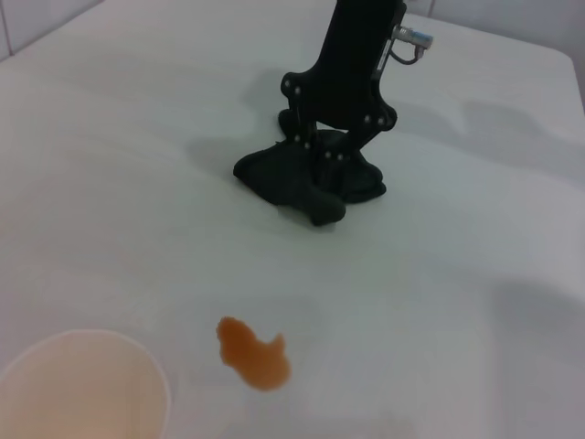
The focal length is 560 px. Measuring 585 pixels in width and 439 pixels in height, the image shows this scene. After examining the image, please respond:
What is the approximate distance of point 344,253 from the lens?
16.64 inches

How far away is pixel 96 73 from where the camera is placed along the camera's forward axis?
56.2 cm

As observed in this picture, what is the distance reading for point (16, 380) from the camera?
0.238 metres

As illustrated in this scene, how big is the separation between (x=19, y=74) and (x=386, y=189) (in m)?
0.365

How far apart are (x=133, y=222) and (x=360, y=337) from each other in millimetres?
185

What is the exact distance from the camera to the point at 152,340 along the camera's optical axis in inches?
13.47

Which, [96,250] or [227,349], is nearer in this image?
[227,349]

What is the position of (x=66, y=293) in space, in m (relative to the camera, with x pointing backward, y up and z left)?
(-0.359, -0.046, 0.141)

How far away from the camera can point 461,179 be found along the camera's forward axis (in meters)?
0.518

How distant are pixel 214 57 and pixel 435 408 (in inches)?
17.59

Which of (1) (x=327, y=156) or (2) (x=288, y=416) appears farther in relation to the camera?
(1) (x=327, y=156)

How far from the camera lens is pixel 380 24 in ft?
1.186

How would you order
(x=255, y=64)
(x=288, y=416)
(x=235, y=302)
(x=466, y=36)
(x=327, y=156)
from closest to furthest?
(x=288, y=416), (x=235, y=302), (x=327, y=156), (x=255, y=64), (x=466, y=36)

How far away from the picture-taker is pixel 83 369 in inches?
10.09

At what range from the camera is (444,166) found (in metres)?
0.531

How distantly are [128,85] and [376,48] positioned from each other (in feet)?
0.930

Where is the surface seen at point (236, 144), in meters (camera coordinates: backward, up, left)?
(-0.509, 0.071, 0.046)

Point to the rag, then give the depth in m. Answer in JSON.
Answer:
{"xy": [298, 183], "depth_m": 0.444}
